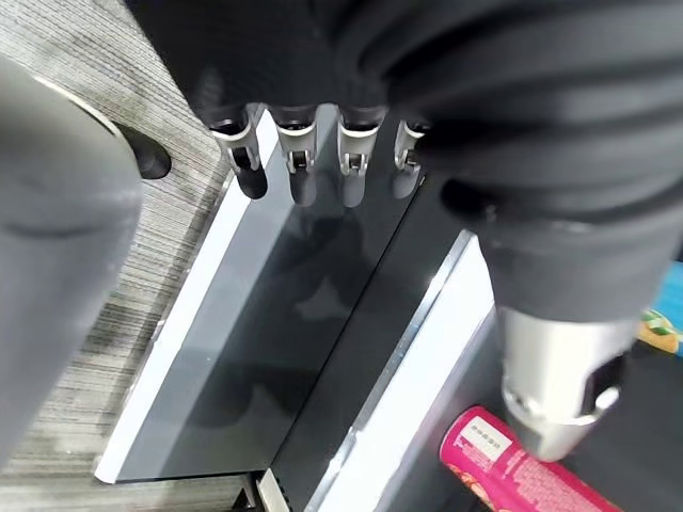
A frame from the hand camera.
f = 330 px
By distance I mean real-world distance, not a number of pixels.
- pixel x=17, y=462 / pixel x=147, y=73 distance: 66.7 cm
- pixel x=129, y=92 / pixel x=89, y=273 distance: 47.5 cm
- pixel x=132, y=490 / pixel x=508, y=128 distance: 92.1 cm
